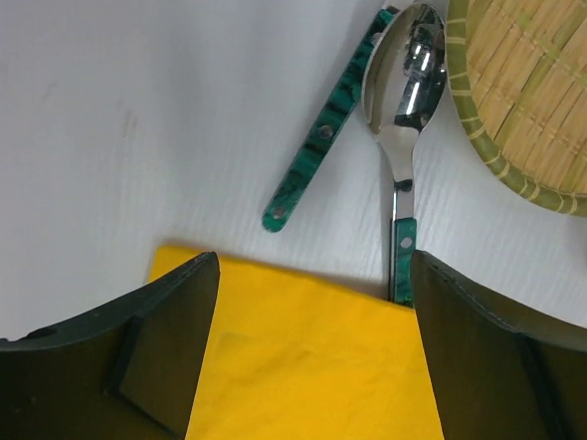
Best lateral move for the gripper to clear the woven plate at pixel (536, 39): left.
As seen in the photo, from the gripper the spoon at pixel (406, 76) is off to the right.
